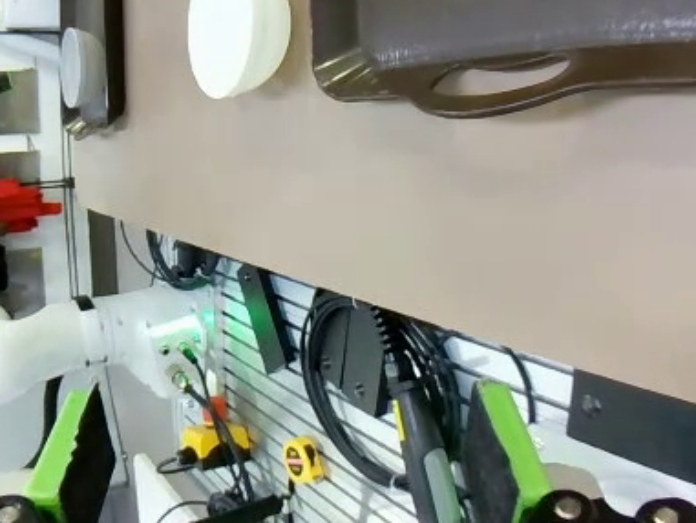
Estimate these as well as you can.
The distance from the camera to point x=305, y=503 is 0.847 m.
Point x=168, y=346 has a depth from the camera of 0.987 m.
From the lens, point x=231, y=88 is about 0.460 m away.
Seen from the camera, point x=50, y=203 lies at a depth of 4.042 m.
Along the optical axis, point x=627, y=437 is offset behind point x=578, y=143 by 0.140 m.
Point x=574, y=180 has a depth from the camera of 0.302 m.
